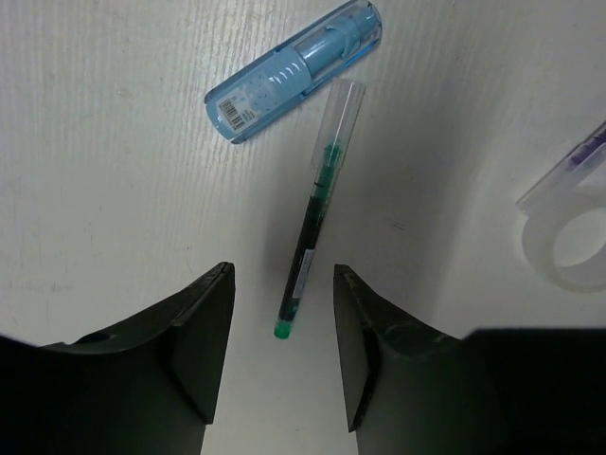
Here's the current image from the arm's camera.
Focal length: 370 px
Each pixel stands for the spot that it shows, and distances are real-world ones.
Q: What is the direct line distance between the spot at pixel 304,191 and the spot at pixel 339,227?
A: 3 cm
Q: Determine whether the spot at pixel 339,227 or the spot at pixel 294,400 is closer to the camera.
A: The spot at pixel 339,227
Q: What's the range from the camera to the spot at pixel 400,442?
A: 6 cm
